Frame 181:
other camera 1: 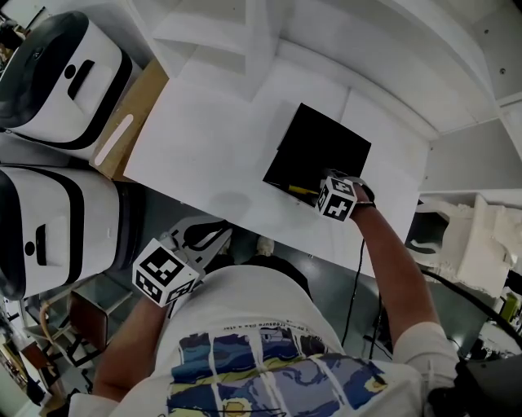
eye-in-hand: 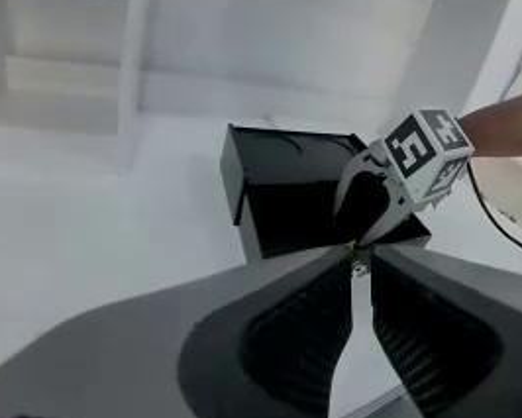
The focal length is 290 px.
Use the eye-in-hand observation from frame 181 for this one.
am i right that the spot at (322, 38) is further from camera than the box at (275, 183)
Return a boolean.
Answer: true
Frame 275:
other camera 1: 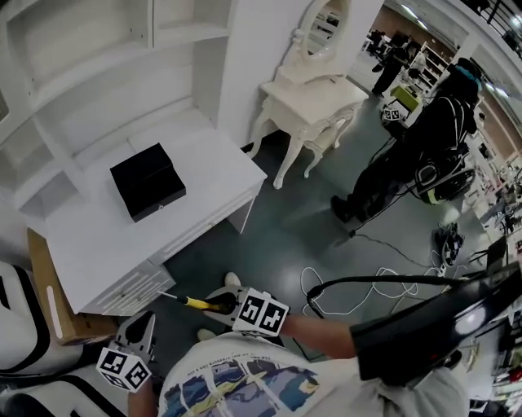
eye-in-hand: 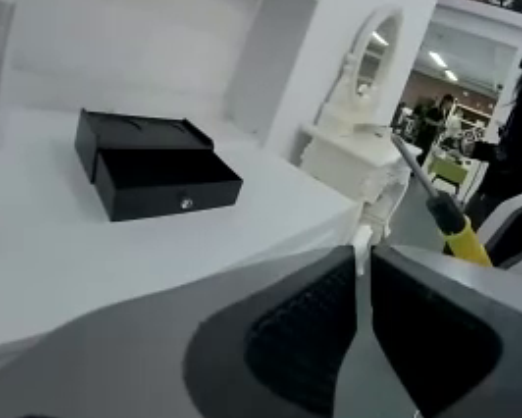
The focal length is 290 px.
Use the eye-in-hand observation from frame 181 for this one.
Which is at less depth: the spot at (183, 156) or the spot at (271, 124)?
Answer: the spot at (183, 156)
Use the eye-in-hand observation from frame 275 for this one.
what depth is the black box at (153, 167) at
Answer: 0.560 m
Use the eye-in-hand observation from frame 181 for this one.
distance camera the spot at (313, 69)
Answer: 0.622 m
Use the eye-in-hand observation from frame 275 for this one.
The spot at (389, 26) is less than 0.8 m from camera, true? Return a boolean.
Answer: false
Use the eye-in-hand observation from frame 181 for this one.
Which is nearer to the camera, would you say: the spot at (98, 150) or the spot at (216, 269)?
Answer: the spot at (216, 269)
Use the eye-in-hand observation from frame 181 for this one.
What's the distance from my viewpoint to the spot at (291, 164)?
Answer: 0.425 m
